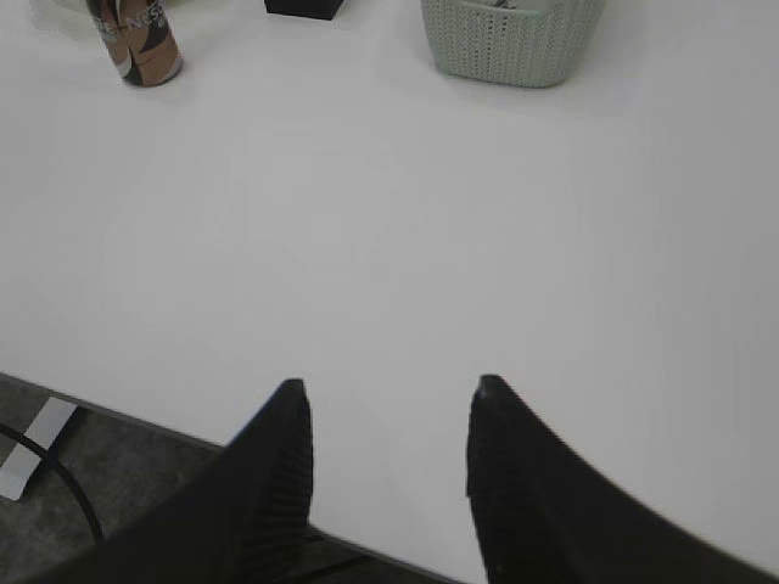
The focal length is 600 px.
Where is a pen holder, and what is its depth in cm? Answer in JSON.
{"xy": [528, 43], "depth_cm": 47.5}
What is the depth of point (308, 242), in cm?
43.2
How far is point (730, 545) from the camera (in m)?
0.30
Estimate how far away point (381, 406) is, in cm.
35.5
